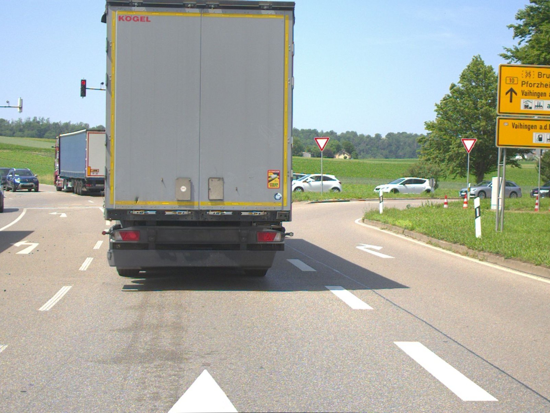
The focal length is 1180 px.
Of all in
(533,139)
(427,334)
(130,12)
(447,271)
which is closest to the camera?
(427,334)

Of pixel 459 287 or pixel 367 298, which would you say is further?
pixel 459 287

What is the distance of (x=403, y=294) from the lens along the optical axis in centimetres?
1626

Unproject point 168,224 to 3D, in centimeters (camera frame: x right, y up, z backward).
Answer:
(-166, -29, -1844)

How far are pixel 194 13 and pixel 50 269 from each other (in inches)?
234

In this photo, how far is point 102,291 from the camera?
1581 cm

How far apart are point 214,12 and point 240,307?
155 inches

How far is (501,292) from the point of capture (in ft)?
54.8

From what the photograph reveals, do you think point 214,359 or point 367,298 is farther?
point 367,298

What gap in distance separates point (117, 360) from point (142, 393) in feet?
5.70

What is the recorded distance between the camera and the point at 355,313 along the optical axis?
13793 millimetres

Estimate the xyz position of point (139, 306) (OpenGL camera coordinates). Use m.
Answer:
(-1.65, -1.22, -14.37)

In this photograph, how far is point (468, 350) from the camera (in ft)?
35.9

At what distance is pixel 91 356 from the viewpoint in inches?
406

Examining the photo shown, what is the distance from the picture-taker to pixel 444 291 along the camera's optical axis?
1673cm

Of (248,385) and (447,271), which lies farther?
(447,271)

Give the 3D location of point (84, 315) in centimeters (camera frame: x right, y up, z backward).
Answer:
(-213, -121, -1318)

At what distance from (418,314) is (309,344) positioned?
3.04m

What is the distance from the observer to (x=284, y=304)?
15.3 meters

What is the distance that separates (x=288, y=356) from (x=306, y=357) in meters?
0.23

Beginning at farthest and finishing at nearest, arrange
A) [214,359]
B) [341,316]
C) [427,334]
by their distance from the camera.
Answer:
[341,316], [427,334], [214,359]

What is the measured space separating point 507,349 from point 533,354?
0.41 m

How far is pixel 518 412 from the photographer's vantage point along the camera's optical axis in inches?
318
